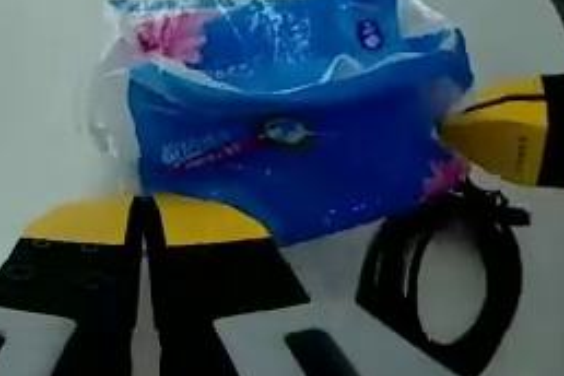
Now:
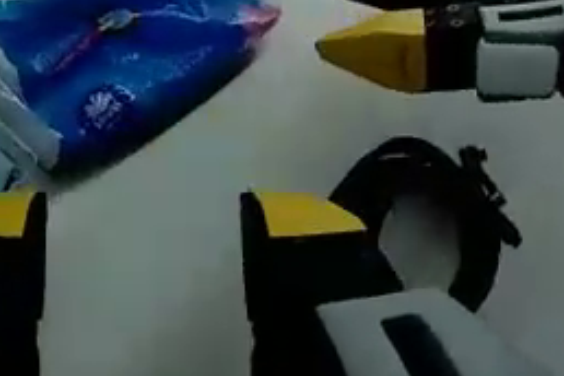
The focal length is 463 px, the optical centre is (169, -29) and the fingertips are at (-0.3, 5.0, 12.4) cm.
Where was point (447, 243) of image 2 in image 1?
[472, 277]
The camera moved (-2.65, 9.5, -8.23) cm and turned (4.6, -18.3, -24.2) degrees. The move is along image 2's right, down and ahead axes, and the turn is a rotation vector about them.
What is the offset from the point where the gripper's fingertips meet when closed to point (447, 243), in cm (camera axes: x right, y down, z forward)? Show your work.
Match in image 1: (472, 277)
Lens distortion: too large to triangulate
Depth ~ 15.6 cm
Right of the camera ~ 12.7 cm
Down from the camera ~ 12.5 cm
Offset = (right, down, depth) - fingertips = (12.7, 12.5, 15.6) - (-0.3, 5.0, 12.4) = (13.0, 7.5, 3.2) cm
Between the fingers? no
